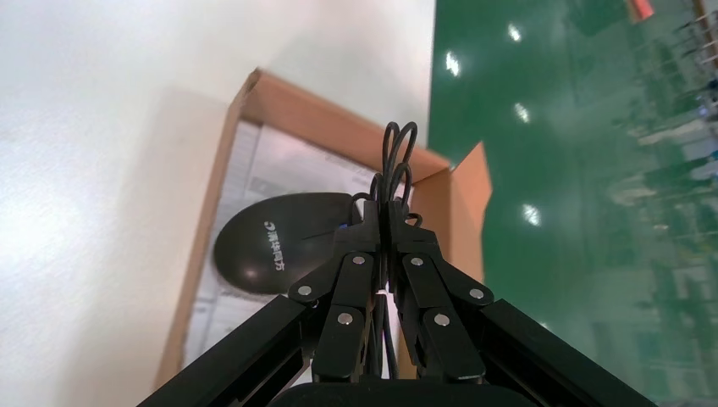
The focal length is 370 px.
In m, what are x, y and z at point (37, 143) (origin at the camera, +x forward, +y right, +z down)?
(0.187, -0.166, -0.033)

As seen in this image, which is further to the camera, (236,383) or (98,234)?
(98,234)

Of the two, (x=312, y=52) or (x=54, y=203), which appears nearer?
(x=54, y=203)

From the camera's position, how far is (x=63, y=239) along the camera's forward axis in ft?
0.605

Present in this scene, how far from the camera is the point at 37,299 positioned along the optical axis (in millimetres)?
174

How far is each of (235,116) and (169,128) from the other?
0.044m

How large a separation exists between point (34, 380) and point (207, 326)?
0.246 ft

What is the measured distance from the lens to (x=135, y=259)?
199 mm

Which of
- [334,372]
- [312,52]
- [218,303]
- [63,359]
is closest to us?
[334,372]

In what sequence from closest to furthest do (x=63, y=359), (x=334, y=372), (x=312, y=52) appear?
(x=334, y=372) → (x=63, y=359) → (x=312, y=52)

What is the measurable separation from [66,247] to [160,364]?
7.6cm

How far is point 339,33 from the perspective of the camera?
31.5cm

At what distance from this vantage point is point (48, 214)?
0.602 ft

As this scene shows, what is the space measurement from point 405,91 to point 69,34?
0.246 meters

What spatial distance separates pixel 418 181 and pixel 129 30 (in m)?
0.225

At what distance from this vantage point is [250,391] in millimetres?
79

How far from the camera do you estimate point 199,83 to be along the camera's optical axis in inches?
9.45

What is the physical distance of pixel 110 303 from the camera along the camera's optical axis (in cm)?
18.9

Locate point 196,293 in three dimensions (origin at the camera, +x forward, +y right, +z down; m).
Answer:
(0.206, -0.092, 0.048)

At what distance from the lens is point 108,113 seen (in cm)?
20.8

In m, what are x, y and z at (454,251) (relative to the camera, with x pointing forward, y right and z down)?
(0.259, 0.065, 0.031)

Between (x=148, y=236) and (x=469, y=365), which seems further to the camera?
(x=148, y=236)

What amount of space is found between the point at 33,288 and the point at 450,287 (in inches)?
7.67
